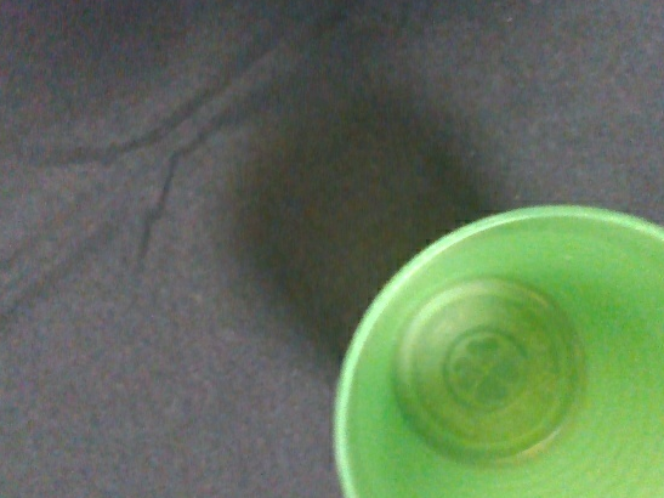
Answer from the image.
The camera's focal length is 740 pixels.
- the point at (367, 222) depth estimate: 8 inches
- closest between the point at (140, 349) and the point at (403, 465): The point at (403, 465)
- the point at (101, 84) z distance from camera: 8 inches
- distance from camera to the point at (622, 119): 8 inches
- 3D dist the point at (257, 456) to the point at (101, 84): 5 inches
